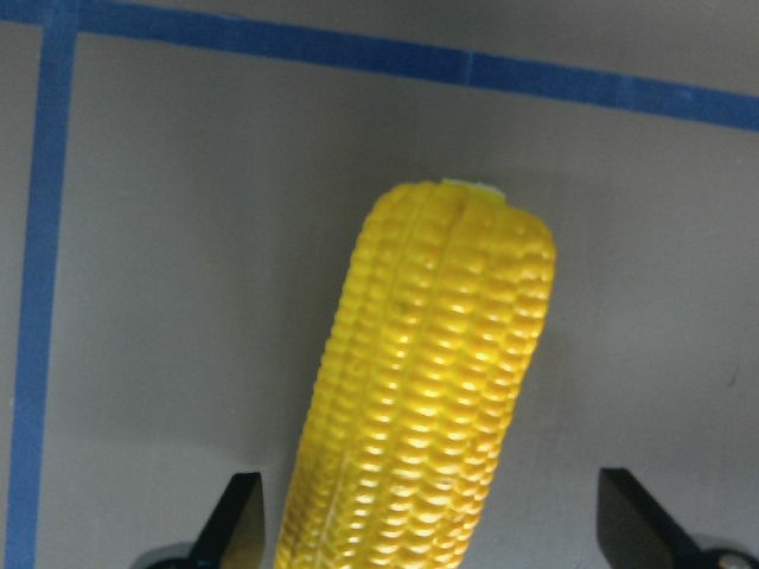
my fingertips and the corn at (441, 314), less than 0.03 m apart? No.
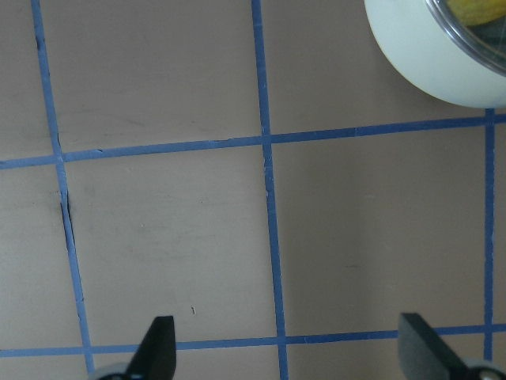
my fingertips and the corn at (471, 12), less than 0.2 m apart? No.
